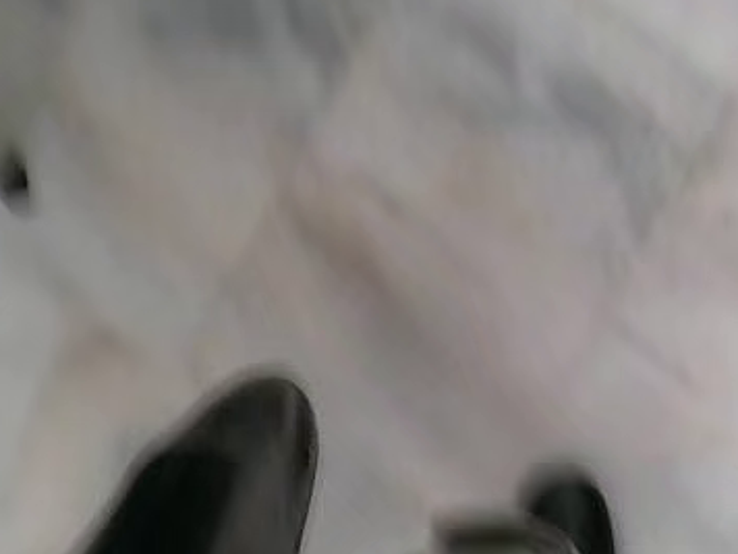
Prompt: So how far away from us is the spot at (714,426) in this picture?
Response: The spot at (714,426) appears at a camera distance of 58 cm.

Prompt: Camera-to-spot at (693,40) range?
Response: The spot at (693,40) has a depth from the camera of 63 cm.

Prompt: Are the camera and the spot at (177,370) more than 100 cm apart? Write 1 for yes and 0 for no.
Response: 0

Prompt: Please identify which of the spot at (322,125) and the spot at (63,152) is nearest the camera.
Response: Between the spot at (63,152) and the spot at (322,125), the nearer to the camera turns out to be the spot at (322,125).

